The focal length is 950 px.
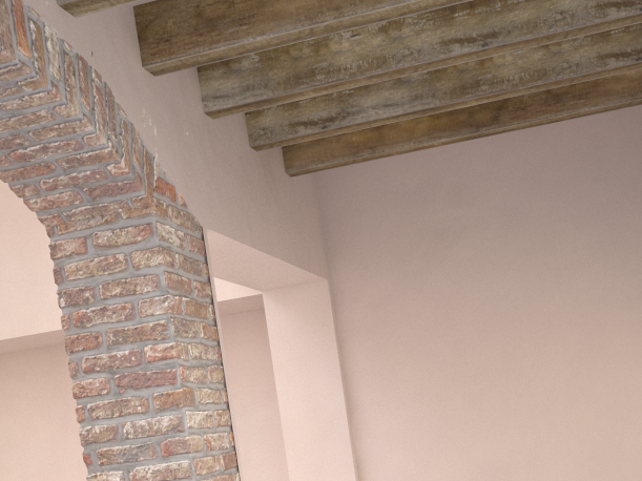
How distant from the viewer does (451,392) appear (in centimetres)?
521

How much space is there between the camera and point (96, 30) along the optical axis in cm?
311

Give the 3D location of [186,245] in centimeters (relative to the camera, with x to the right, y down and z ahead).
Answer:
(-47, 2, 348)

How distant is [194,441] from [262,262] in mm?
1519

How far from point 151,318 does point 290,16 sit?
41.4 inches

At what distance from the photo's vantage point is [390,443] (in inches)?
207

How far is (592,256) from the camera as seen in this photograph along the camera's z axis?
5.13 meters

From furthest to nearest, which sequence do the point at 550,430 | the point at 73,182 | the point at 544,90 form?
the point at 550,430 → the point at 544,90 → the point at 73,182

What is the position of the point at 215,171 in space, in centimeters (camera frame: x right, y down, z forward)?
(-41, -25, 392)

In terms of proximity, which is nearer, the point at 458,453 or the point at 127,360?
the point at 127,360

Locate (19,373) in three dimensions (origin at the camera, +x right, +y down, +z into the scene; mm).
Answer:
(-2093, 910, 6663)

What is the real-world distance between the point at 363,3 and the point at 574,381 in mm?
2619

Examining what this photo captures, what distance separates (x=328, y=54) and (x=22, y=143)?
129 cm

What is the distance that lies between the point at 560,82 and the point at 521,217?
1.20m

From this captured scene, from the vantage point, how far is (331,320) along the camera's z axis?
17.6ft

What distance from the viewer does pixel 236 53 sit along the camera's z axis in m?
3.40

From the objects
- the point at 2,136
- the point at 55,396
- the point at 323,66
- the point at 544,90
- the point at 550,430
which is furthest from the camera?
the point at 55,396

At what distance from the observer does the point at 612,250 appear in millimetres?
5108

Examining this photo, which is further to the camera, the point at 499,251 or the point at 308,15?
the point at 499,251

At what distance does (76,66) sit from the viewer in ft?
9.66

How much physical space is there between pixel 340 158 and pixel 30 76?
234cm

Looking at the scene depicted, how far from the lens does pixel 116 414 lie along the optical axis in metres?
3.19

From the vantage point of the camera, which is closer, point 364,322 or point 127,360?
point 127,360
